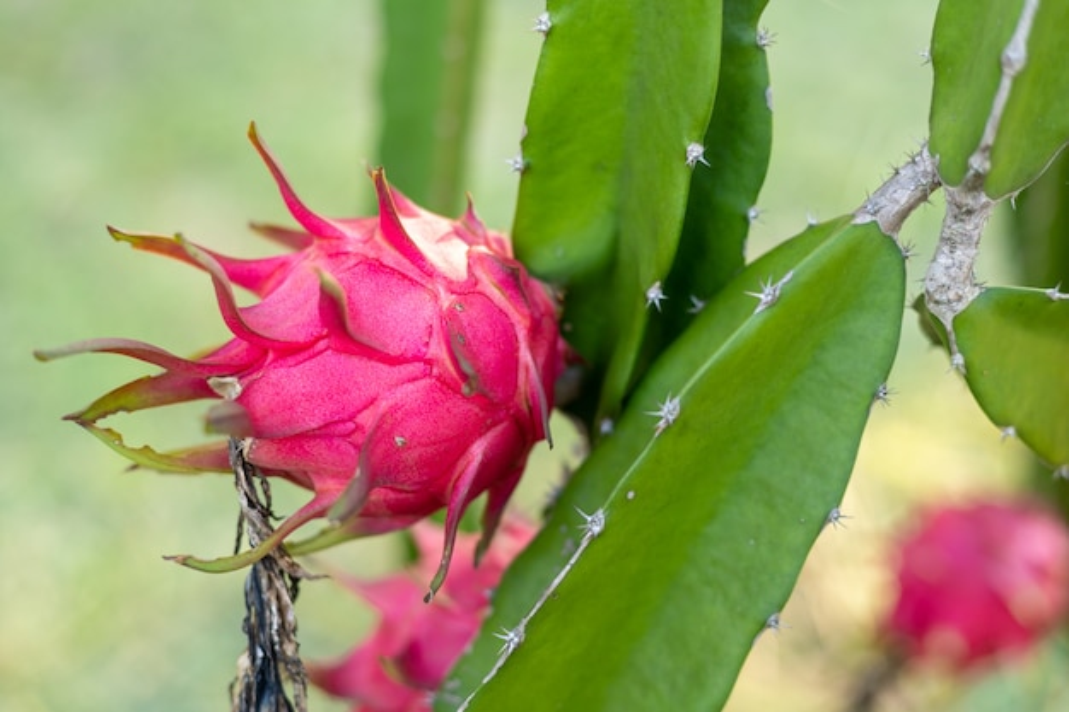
- How far from the camera would you say the pink fruit in background at (361, 367) is, in mm? Digits only.
= 564
- Hey, how wide's the pink fruit in background at (361, 367), in mm? Digits only.
= 97
- Need to know how long the pink fruit in background at (361, 367) is before moving on. Answer in mm. Digits only.
= 140
